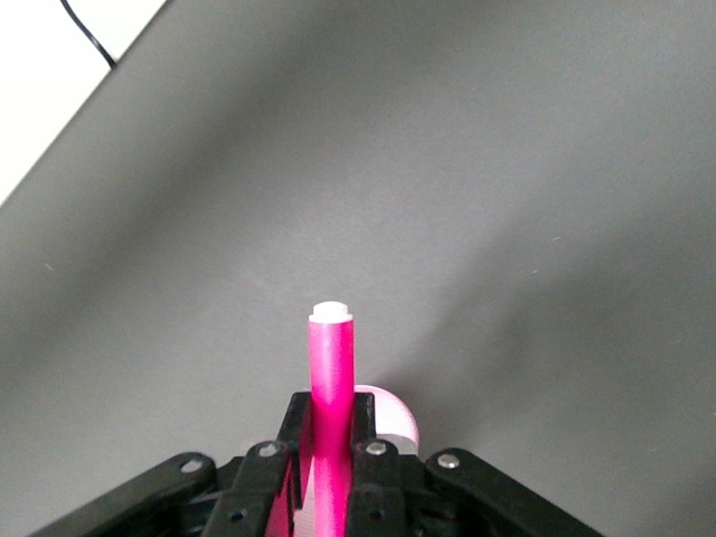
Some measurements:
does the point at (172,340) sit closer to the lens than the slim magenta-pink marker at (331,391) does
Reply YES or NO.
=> NO
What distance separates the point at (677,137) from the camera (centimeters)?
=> 29.1 cm
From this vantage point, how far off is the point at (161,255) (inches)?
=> 14.2 in
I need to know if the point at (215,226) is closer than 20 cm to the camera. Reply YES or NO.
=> NO
